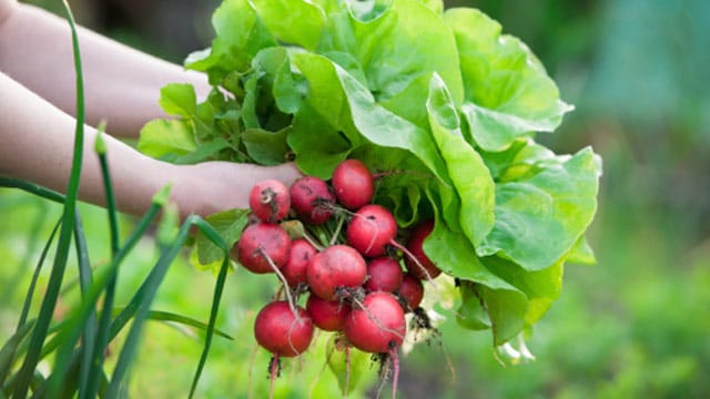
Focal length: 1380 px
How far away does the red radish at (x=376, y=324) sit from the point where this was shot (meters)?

0.728 meters.

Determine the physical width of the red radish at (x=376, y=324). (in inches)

1.3 inches.

